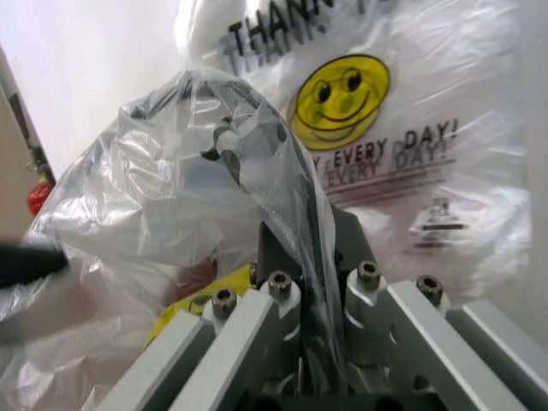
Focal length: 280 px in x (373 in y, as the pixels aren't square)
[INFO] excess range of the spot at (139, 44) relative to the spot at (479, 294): 20.3 cm
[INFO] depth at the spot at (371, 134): 31.5 cm
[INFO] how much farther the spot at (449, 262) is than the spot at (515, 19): 5.8 cm
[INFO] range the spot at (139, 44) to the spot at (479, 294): 55.1 cm
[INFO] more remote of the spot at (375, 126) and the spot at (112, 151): The spot at (375, 126)
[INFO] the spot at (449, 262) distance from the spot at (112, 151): 31.7 cm
